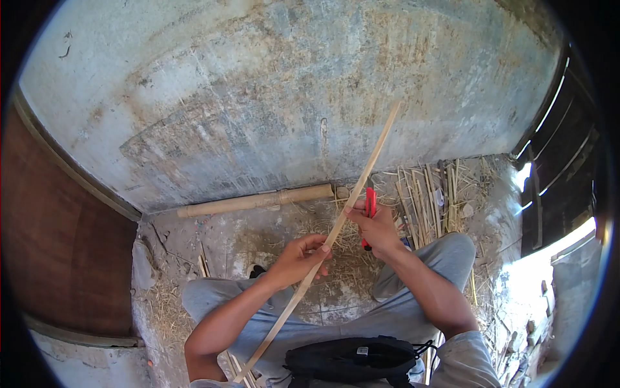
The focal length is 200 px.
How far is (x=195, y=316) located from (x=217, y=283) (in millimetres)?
97

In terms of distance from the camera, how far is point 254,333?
345 millimetres

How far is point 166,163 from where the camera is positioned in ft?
2.297

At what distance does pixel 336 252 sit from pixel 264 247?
1.049 ft

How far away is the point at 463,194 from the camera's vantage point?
0.799 m

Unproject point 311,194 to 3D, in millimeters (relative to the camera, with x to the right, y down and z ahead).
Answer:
(38, 0, 911)

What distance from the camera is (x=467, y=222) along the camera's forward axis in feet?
2.411

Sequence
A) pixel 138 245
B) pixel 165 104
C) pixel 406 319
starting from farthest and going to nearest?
pixel 138 245, pixel 165 104, pixel 406 319

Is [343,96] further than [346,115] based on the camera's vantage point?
No

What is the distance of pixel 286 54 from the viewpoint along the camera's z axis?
1.411 ft

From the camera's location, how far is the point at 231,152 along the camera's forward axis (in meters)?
0.722

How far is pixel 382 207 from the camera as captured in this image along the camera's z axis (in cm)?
36.1

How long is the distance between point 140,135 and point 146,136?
31mm

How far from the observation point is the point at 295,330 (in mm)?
361

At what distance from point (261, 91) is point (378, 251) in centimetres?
51.6

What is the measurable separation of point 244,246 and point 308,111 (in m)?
0.645

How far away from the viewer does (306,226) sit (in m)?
0.880

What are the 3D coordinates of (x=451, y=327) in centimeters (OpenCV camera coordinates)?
(28.8, 25.9, 24.1)

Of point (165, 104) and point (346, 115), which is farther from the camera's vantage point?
point (346, 115)

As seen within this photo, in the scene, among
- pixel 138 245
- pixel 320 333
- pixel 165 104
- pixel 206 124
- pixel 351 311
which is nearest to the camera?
pixel 320 333

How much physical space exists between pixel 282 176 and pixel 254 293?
645 mm

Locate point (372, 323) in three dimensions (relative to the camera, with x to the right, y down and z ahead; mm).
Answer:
(147, 275, 343)

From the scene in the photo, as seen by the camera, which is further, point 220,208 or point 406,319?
point 220,208
